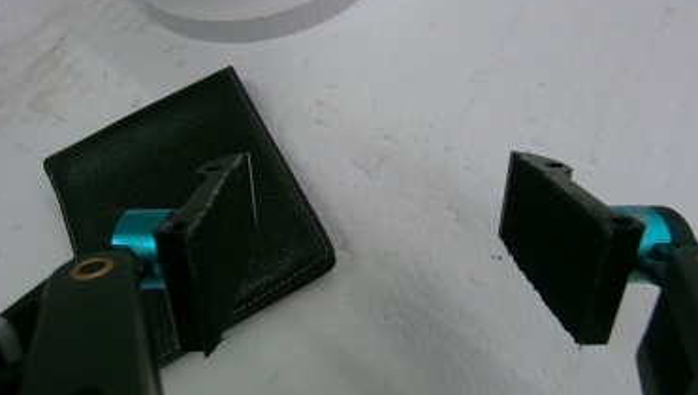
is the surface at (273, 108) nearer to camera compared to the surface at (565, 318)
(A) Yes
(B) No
B
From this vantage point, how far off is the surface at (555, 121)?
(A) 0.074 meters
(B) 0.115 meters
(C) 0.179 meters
C
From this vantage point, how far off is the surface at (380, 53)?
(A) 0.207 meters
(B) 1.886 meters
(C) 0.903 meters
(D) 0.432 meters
A
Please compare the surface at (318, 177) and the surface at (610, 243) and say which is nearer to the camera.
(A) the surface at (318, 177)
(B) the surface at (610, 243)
B
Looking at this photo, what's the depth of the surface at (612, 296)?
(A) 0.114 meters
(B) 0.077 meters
B
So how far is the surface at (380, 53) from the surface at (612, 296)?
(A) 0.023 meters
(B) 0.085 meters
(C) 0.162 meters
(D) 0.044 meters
C
